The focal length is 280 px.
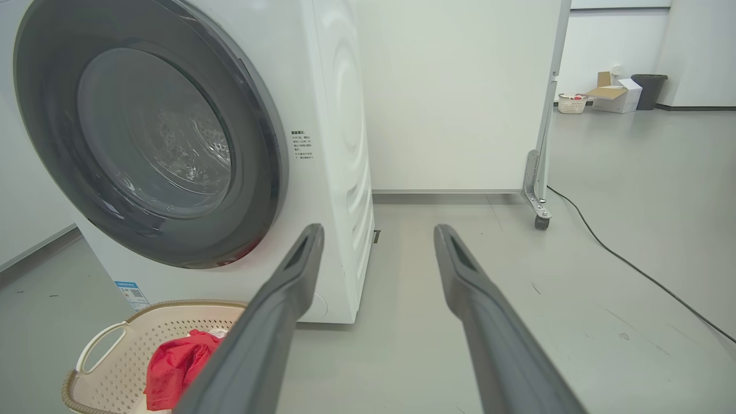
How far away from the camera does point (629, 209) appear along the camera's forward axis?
104.8 centimetres

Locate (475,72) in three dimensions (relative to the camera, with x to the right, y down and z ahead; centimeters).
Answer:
(35.8, -51.6, 90.5)

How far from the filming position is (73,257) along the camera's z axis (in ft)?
3.576

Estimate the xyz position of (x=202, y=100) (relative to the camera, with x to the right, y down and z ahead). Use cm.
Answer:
(-26.7, -21.1, 44.8)

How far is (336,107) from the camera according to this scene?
52.0cm

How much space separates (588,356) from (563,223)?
573 millimetres

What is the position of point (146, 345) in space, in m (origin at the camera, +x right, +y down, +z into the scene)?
(-0.477, 0.252, 0.589)

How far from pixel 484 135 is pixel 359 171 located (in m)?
0.554

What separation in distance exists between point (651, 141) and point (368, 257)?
6.920 feet

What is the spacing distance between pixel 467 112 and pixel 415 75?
8.74 inches

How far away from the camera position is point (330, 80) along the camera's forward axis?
480mm

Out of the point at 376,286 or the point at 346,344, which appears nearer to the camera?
the point at 346,344

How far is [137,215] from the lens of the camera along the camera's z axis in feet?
1.867

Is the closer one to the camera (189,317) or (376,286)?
(189,317)

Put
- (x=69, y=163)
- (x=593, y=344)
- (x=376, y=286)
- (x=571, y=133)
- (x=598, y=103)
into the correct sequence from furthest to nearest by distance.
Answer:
(x=598, y=103) > (x=571, y=133) > (x=376, y=286) > (x=593, y=344) > (x=69, y=163)

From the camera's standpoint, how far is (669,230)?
896 millimetres

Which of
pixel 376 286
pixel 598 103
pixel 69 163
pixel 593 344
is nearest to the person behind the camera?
pixel 69 163

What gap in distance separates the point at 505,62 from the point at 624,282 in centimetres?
74.1

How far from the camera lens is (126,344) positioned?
21.83 inches

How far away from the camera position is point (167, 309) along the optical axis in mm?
603

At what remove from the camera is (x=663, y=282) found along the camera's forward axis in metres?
0.719

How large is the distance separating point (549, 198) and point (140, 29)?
1.368 metres

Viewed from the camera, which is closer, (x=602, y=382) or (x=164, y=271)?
(x=602, y=382)
